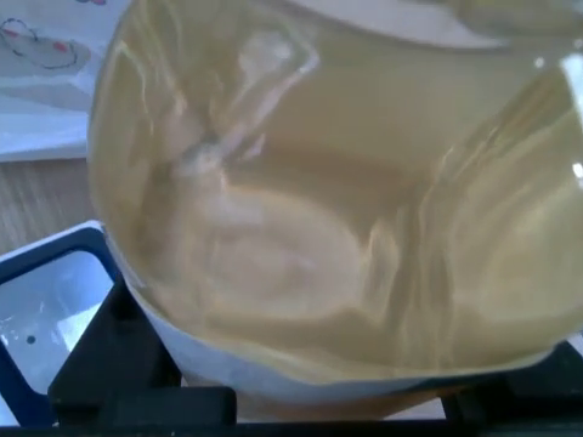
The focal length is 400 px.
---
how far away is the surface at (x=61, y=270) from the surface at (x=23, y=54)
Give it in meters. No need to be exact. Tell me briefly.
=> Close to 0.23 m.
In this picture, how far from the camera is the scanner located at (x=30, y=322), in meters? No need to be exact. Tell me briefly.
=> I'd say 0.20 m.
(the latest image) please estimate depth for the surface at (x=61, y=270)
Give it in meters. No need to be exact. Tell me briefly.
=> I'd estimate 0.22 m.
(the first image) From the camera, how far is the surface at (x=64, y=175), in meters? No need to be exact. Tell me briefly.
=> The camera is 0.32 m from the surface at (x=64, y=175).
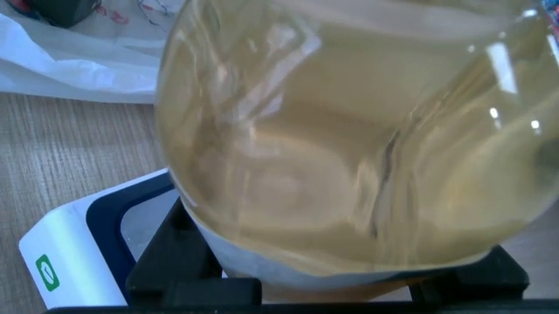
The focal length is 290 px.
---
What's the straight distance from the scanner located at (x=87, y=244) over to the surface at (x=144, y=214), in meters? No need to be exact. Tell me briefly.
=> roughly 0.03 m
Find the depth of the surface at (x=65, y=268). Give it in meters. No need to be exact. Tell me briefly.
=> It's about 0.13 m away.
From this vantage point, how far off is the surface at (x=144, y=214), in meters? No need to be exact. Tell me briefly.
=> Its depth is about 0.16 m.
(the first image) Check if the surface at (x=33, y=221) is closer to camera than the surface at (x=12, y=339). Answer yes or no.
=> No.
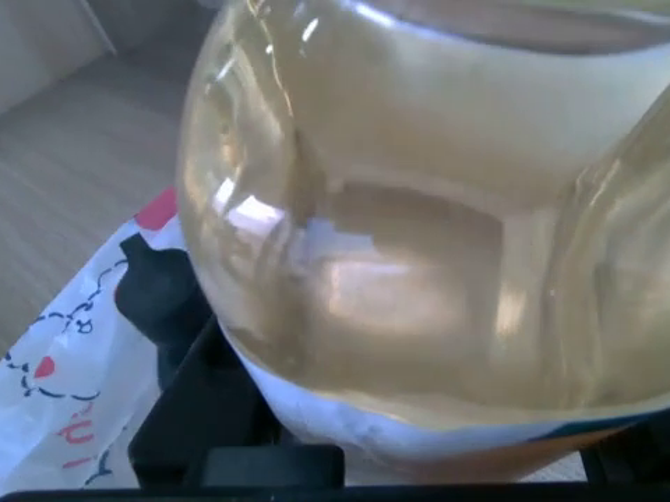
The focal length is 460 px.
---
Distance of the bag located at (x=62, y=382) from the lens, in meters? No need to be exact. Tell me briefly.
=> I'd estimate 0.19 m.
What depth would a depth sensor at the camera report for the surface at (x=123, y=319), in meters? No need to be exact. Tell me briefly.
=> Close to 0.21 m.
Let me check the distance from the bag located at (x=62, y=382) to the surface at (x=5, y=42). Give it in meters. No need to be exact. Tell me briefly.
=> Somewhere around 0.53 m.
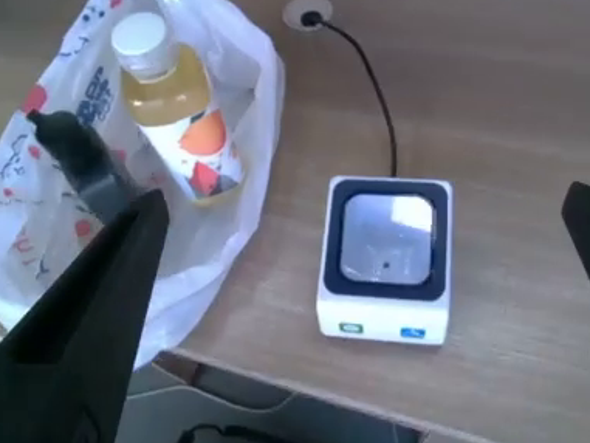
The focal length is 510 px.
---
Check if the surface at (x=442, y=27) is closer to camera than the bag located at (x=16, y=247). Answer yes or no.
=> No.
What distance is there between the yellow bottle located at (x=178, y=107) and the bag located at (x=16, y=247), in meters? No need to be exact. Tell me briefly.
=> I get 0.16 m.
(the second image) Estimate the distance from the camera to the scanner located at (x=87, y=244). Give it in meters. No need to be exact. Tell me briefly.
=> I'd say 0.13 m.
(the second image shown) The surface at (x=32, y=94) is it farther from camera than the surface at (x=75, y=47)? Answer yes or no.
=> No.
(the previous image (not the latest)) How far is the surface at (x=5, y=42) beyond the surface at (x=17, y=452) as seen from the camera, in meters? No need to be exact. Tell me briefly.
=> Estimated 0.37 m.
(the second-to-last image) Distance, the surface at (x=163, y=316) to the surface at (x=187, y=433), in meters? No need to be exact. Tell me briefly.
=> 0.10 m or so.
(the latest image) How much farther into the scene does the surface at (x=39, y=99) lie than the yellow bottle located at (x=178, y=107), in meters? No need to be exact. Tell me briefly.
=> Roughly 0.06 m.
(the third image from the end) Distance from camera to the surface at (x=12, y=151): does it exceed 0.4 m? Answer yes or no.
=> No.
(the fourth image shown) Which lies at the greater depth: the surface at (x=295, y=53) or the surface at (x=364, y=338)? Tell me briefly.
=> the surface at (x=295, y=53)
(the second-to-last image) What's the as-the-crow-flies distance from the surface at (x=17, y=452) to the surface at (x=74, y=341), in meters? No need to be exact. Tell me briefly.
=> I get 0.04 m.
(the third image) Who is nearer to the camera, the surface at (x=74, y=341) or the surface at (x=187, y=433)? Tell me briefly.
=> The surface at (x=187, y=433) is closer to the camera.
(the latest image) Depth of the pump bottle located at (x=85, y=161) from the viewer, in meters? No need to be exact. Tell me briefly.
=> I'd estimate 0.39 m.
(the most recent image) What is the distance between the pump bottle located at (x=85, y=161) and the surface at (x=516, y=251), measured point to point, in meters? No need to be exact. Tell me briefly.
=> Estimated: 0.35 m.
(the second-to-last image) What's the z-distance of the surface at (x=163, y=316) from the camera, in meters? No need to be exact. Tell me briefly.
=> The camera is 0.17 m from the surface at (x=163, y=316).
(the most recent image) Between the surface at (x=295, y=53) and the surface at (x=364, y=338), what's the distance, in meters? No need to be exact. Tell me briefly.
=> Best guess: 0.34 m.
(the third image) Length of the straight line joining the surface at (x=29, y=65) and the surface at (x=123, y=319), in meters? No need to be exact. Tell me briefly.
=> Just about 0.51 m.
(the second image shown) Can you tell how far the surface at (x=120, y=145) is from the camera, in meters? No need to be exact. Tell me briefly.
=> Close to 0.23 m.
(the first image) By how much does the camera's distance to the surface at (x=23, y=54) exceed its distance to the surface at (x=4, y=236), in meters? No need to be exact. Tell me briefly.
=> The surface at (x=23, y=54) is farther by 0.07 m.
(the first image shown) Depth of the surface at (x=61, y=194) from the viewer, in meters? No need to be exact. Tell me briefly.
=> About 0.31 m.
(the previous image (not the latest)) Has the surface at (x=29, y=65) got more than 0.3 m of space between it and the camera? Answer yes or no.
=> Yes.
